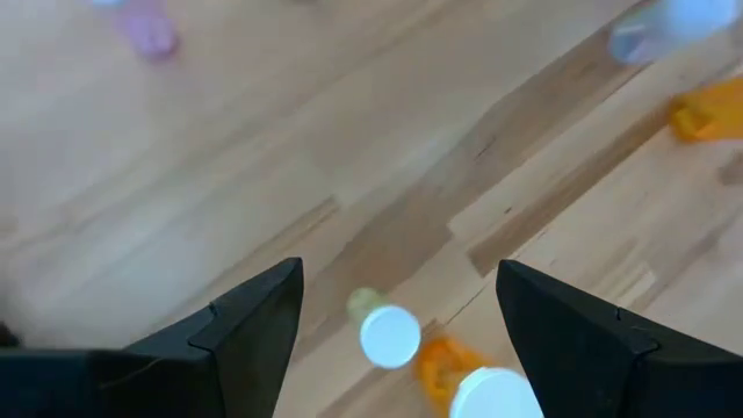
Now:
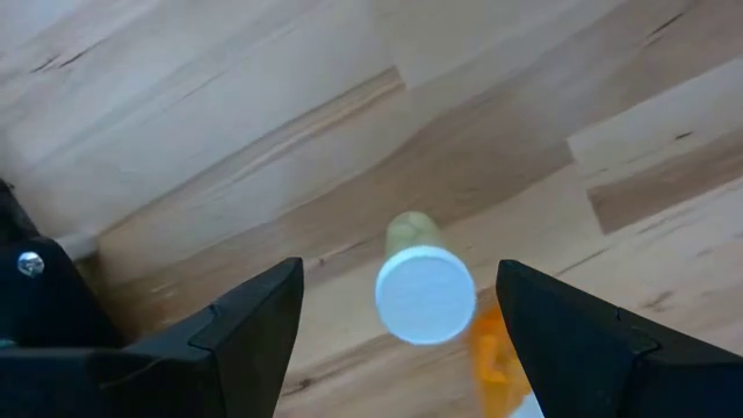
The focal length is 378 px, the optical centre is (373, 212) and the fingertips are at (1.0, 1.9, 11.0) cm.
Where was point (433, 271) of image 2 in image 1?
[392, 320]
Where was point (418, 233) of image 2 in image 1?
[369, 302]
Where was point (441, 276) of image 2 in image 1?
[397, 322]
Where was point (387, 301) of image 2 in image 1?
[369, 344]
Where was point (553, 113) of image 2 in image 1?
[435, 209]
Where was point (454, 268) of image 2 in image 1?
[404, 316]
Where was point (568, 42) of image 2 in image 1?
[438, 163]
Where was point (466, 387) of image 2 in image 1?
[422, 406]
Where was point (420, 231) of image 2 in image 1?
[370, 300]
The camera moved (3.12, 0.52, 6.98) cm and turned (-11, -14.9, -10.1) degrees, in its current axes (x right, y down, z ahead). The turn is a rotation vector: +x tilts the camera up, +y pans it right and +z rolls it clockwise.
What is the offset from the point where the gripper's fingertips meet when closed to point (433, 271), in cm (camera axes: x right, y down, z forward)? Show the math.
Match in image 1: (392, 320)
Lens distortion: small
Without the rotation = (392, 320) rotated by (11, 14.9, 10.1) degrees = (478, 258)
Disparity in x = 478 − 433 = 45 px
Pixels from centre = 478 − 373 = 105 px
Depth = (focal length × move right − pixels from centre × move ahead) ÷ disparity = (378 × 3.12 − 105 × 6.98) ÷ 45 = (1179.36 − 732.9) ÷ 45 = 446.46 ÷ 45 = 9.9 cm
Right of the camera = (x − centre x) × depth ÷ focal length = (433 − 373) × 9.9 ÷ 378 = 1.6 cm
Down from the camera = (y − centre y) × depth ÷ focal length = (271 − 212) × 9.9 ÷ 378 = 1.5 cm
From the fingertips = (right, down, depth) − fingertips = (1.6, 1.5, 9.9) − (1.0, 1.9, 11.0) = (0.6, -0.4, -1.1) cm
If I closed now, would that point be between the fingertips? yes
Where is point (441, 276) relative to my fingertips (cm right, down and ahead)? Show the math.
Match in image 1: (397, 322)
Lens distortion: small
Without the rotation = (397, 322) rotated by (11, 14.9, 10.1) degrees = (483, 261)
Disparity in x = 483 − 441 = 42 px
Pixels from centre = 483 − 373 = 110 px
Depth = (focal length × move right − pixels from centre × move ahead) ÷ disparity = (378 × 3.12 − 110 × 6.98) ÷ 42 = (1179.36 − 767.8) ÷ 42 = 411.56 ÷ 42 = 9.8 cm
Right of the camera = (x − centre x) × depth ÷ focal length = (441 − 373) × 9.8 ÷ 378 = 1.8 cm
Down from the camera = (y − centre y) × depth ÷ focal length = (276 − 212) × 9.8 ÷ 378 = 1.7 cm
From the fingertips = (right, down, depth) − fingertips = (1.8, 1.7, 9.8) − (1.0, 1.9, 11.0) = (0.8, -0.2, -1.2) cm
If I closed now, would that point be between the fingertips? yes
